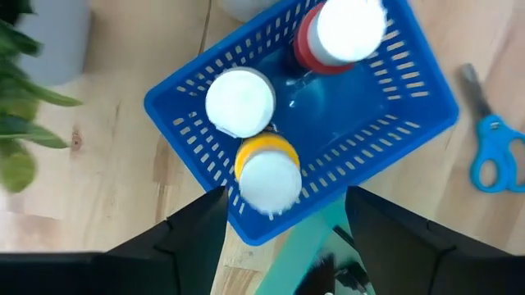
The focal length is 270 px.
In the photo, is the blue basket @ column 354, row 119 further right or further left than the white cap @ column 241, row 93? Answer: right
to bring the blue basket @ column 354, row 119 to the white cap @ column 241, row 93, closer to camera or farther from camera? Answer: closer
